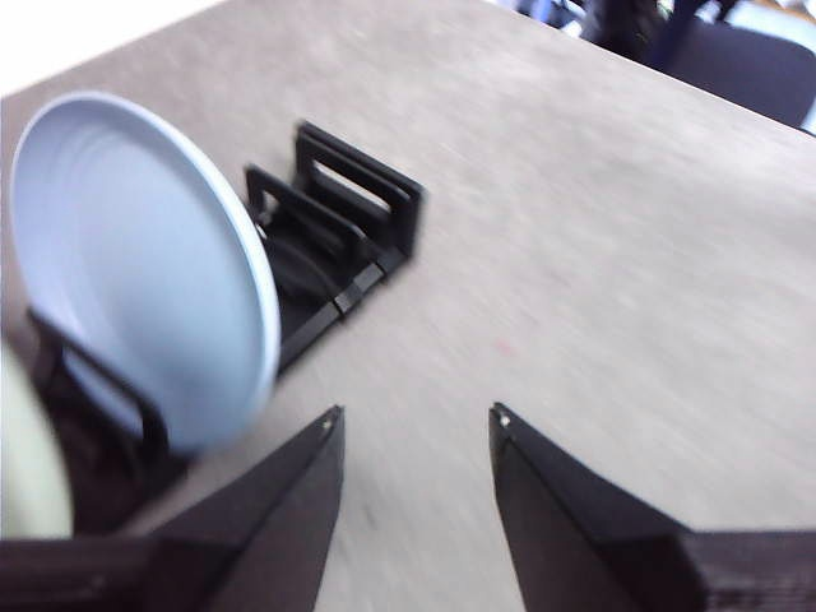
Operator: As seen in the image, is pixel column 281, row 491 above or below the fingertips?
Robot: below
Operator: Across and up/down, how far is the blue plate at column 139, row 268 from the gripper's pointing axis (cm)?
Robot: left: 15.6, down: 2.2
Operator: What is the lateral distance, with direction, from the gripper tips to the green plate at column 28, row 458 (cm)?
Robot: left: 14.0
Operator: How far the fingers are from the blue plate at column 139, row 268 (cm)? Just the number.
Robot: 25.3
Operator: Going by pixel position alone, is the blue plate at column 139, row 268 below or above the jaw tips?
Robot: above
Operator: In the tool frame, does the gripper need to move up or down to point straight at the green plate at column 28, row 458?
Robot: down
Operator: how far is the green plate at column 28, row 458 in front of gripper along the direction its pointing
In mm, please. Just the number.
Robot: 62
